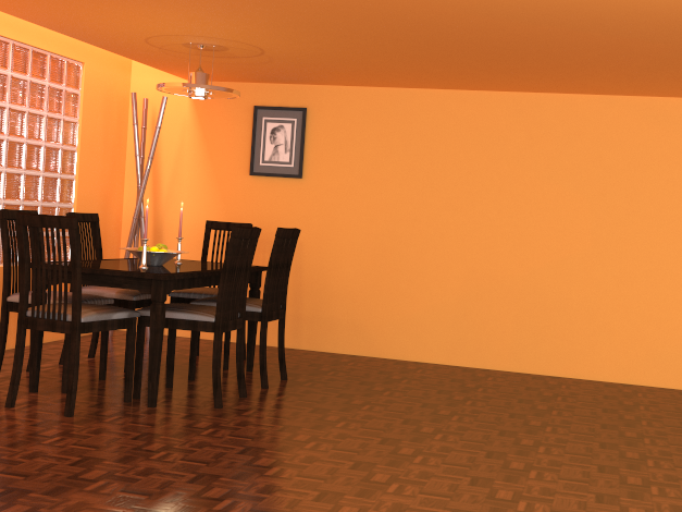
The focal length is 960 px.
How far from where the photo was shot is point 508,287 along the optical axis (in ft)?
19.4

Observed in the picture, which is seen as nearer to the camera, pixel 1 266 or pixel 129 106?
pixel 1 266

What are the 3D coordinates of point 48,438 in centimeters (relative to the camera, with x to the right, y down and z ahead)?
(-106, 66, 353)

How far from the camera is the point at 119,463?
10.7 ft

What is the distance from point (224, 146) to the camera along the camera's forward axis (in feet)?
21.0

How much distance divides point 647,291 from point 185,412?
9.73 feet

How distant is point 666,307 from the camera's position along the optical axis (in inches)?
223

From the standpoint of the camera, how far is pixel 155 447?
3498 millimetres

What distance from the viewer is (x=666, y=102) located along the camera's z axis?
5637mm

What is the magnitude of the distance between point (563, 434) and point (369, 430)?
87 centimetres

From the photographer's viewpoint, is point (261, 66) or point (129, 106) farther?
point (129, 106)

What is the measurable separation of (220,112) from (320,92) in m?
0.70

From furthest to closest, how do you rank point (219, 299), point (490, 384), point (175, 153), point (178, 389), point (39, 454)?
1. point (175, 153)
2. point (490, 384)
3. point (178, 389)
4. point (219, 299)
5. point (39, 454)

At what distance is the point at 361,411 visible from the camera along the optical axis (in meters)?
4.39

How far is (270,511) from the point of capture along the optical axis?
283 cm

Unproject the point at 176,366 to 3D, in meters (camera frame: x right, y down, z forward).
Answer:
(-0.89, 0.60, 5.29)

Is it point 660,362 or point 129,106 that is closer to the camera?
point 660,362

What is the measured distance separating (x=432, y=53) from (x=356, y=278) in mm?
1840

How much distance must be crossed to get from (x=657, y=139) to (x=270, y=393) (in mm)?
2774

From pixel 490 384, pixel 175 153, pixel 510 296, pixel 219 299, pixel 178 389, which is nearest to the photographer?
pixel 219 299

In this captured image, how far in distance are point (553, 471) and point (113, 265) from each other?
87.4 inches

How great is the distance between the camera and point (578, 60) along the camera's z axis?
466 cm

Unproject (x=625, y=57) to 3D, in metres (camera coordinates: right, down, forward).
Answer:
(1.34, -0.93, 4.49)
